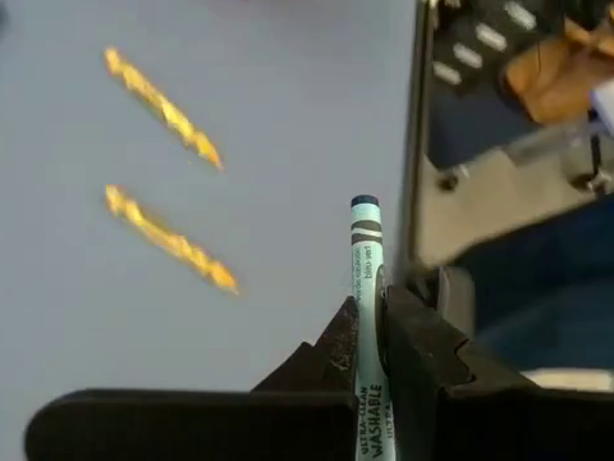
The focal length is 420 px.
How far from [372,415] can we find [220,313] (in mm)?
187

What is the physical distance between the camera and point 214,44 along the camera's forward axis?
0.299 m

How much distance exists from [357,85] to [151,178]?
187 mm

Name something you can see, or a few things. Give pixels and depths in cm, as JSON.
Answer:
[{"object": "pale green wrapper", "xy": [365, 274], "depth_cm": 10.1}]

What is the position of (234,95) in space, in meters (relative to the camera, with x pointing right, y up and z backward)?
(-0.051, 0.096, -0.296)

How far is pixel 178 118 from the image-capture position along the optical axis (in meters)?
0.267

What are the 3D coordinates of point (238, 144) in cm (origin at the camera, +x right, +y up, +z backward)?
(-4.7, 6.0, -28.7)

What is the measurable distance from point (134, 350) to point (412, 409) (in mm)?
204

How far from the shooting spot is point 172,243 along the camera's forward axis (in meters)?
0.251

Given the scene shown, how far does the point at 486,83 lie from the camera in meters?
0.644

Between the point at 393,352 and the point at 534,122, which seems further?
the point at 534,122

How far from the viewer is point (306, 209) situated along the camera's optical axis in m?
0.298

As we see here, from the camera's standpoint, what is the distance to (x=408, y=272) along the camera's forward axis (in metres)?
0.320

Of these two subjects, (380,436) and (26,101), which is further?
(26,101)

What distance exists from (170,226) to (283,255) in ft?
0.247

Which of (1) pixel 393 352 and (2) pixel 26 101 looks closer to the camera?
(1) pixel 393 352

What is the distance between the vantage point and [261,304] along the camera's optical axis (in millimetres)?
268

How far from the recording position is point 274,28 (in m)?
0.324
